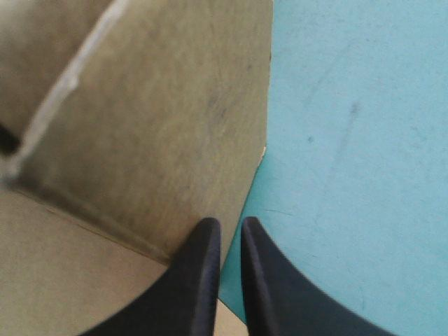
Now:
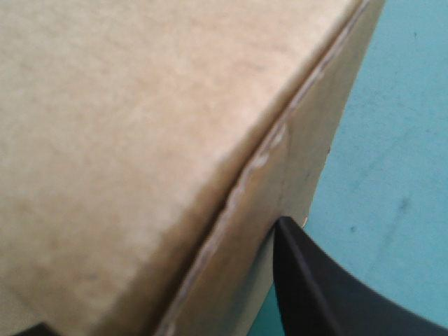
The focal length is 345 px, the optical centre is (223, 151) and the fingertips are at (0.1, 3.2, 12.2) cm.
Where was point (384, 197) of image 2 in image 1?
[336, 105]
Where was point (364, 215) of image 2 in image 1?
[319, 125]
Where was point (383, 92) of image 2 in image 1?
[322, 12]
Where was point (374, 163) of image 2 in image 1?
[322, 77]
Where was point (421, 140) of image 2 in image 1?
[362, 49]
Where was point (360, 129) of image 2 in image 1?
[306, 50]
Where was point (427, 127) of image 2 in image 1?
[367, 37]
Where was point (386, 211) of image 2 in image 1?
[339, 118]
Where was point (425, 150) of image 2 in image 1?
[368, 57]
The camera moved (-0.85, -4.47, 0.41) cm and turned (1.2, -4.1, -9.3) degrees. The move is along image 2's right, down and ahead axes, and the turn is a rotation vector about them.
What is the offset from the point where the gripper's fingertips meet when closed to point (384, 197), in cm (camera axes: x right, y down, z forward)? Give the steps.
In image 1: (336, 105)
Lens distortion: small
Corrected for the turn = (336, 105) rotated by (-1.2, 4.1, 9.3) degrees = (369, 133)
Shift in y = 133 − 197 = -64 px
Pixels from centre = 133 − 151 = -18 px
Depth = (focal length × move down − pixels from centre × move ahead) / shift = (345 × (-4.47) − (-18) × 0.41) / (-64) = (-1542.15 − (-7.38)) / (-64) = -1534.77 / (-64) = 24.0 cm
Right of the camera = (x − centre x) × depth / focal length = (384 − 223) × 24.0 / 345 = 11.2 cm
Down from the camera = (y − centre y) × depth / focal length = (197 − 151) × 24.0 / 345 = 3.2 cm
Offset = (right, down, depth) − fingertips = (11.2, 3.2, 24.0) − (0.1, 3.2, 12.2) = (11.1, 0.0, 11.8) cm
Between the fingers? no
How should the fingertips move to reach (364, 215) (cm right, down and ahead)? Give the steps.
In image 1: (319, 125)
Lens distortion: small
Corrected for the turn = (319, 125) rotated by (-1.2, 4.1, 9.3) degrees = (348, 150)
Shift in y = 150 − 215 = -65 px
Pixels from centre = 150 − 151 = -1 px
Depth = (focal length × move down − pixels from centre × move ahead) / shift = (345 × (-4.47) − (-1) × 0.41) / (-65) = (-1542.15 − (-0.41)) / (-65) = -1541.74 / (-65) = 23.7 cm
Right of the camera = (x − centre x) × depth / focal length = (364 − 223) × 23.7 / 345 = 9.7 cm
Down from the camera = (y − centre y) × depth / focal length = (215 − 151) × 23.7 / 345 = 4.4 cm
Offset = (right, down, depth) − fingertips = (9.7, 4.4, 23.7) − (0.1, 3.2, 12.2) = (9.6, 1.2, 11.5) cm
Between the fingers? no
